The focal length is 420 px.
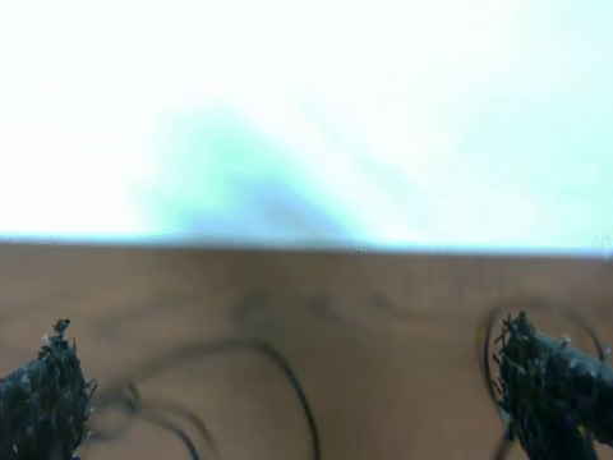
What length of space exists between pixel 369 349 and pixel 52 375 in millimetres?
421

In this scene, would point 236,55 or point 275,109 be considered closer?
point 236,55

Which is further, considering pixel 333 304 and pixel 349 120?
pixel 333 304

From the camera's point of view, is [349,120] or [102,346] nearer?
[349,120]

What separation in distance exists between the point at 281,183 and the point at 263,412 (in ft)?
0.737

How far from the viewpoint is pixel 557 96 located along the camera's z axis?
1.241 feet

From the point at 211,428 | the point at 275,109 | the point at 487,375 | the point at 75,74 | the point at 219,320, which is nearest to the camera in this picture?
the point at 75,74

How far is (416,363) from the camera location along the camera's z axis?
47.4cm

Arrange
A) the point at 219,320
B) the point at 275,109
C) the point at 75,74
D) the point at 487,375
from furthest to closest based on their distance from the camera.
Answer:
1. the point at 487,375
2. the point at 219,320
3. the point at 275,109
4. the point at 75,74

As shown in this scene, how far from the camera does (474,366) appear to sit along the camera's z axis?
490mm

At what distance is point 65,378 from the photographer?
8.5cm

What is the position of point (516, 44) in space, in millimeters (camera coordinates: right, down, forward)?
(163, -145, 330)

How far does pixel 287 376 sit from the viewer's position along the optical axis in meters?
0.427

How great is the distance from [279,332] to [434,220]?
22.8cm

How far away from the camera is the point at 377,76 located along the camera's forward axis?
33.5cm

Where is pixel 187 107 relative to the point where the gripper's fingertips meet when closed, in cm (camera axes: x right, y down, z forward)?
(-9.1, -13.4, 23.7)

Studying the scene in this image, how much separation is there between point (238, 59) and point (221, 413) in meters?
0.314

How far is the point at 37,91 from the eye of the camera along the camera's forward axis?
0.987 feet

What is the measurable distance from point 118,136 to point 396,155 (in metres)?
0.256

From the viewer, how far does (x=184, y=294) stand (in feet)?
1.489

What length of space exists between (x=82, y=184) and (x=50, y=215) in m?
0.064

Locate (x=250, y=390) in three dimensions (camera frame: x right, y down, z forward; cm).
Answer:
(-5.5, 15.9, 40.9)

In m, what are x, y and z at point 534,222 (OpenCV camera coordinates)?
(0.288, -0.009, 0.540)

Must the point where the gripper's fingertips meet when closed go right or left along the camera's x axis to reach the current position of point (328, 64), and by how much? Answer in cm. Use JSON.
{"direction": "right", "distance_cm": 2.3}

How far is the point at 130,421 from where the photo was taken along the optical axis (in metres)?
0.365

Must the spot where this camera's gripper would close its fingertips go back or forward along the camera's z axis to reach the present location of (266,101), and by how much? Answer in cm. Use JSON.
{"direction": "forward", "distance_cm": 24.4}

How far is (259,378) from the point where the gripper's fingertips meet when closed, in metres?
0.346
